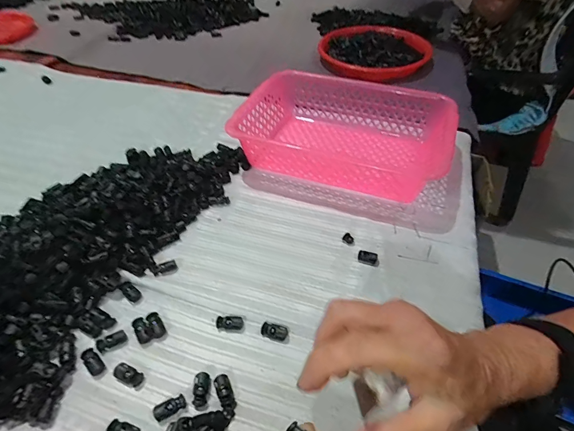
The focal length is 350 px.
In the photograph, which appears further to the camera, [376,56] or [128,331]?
[376,56]

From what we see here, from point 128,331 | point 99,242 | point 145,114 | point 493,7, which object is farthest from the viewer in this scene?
point 145,114

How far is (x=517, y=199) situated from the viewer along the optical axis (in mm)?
988

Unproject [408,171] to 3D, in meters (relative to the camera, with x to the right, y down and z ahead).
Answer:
(0.177, -0.064, 0.507)

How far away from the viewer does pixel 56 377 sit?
1.086 ft

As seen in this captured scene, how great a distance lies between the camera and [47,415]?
12.18 inches

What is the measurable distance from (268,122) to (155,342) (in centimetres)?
36.6

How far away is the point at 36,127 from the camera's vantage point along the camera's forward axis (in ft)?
2.10

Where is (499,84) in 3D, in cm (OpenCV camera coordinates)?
(39.2, -24.1, 63.2)

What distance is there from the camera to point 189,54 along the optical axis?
870mm

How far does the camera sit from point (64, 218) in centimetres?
41.6

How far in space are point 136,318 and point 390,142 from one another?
427 millimetres

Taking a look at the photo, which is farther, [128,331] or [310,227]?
[310,227]

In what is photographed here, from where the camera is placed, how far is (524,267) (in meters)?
0.95

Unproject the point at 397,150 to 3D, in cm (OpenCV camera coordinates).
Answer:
(17.0, -10.0, 53.5)

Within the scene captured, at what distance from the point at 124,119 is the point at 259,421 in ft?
1.81

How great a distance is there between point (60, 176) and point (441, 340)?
55.8 cm

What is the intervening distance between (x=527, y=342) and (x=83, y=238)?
1.414ft

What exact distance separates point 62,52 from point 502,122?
100.9cm

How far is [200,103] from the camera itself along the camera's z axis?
674mm

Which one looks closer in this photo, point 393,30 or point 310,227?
point 310,227

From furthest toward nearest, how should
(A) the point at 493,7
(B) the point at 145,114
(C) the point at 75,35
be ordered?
(C) the point at 75,35 → (B) the point at 145,114 → (A) the point at 493,7

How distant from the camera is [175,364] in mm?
346
